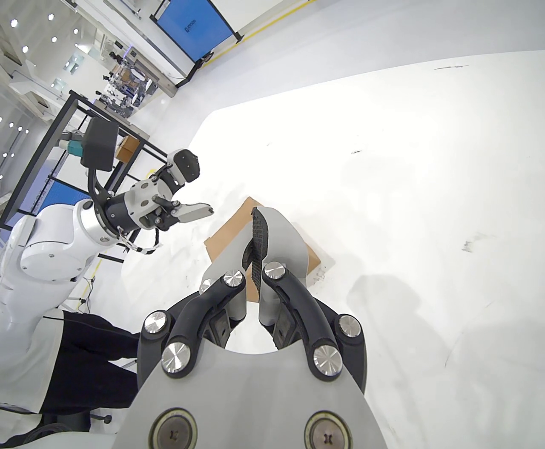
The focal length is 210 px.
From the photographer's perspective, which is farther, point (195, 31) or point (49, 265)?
point (195, 31)

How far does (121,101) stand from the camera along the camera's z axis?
3.925 m

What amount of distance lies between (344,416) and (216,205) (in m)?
0.407

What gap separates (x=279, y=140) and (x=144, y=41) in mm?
4241

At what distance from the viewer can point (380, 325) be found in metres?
0.175

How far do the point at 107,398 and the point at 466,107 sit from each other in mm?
1159

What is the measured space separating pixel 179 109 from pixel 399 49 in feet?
10.597

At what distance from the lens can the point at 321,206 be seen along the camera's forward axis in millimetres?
266

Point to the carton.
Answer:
[226, 240]

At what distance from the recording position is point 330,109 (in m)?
0.330

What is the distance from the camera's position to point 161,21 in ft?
9.623

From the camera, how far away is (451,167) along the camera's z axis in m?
0.185

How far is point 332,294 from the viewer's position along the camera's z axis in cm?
21.3

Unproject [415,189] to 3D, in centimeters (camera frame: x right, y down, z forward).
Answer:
(16.0, -2.9, 19.9)

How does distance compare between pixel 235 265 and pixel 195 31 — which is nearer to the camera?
pixel 235 265

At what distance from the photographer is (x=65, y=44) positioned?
134.84 inches

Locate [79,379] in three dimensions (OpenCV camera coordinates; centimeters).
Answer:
(-58.8, 53.2, 62.2)

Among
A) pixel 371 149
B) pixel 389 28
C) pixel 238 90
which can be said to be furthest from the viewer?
pixel 238 90
